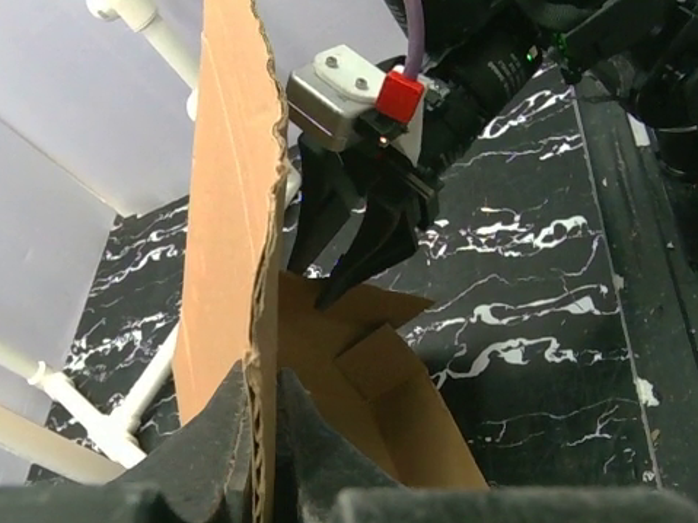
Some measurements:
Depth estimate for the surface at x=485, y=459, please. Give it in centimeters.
46.4 cm.
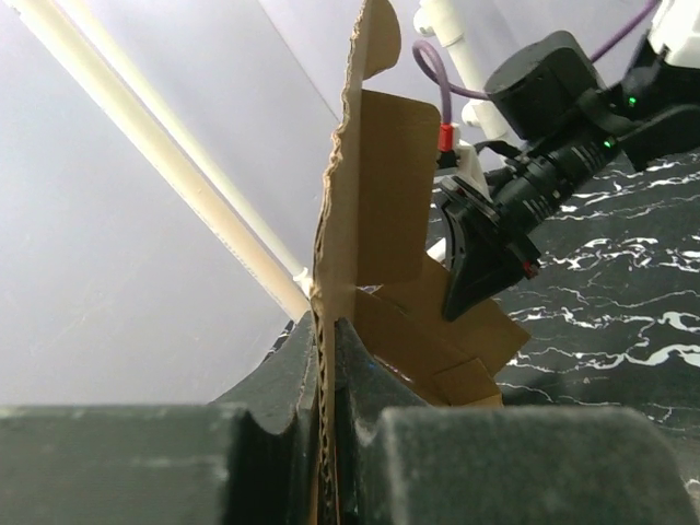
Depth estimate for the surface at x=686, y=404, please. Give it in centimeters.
40.3 cm.
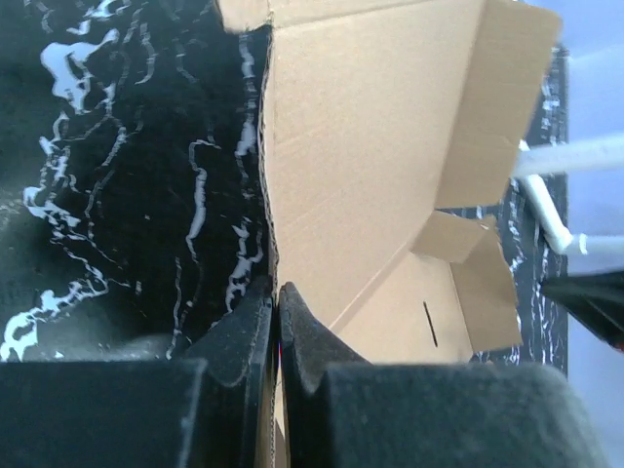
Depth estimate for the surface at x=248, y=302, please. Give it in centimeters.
11.6 cm.
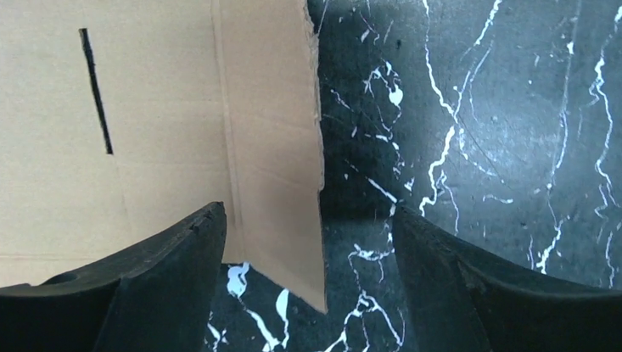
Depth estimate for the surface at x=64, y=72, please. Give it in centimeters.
17.3 cm.
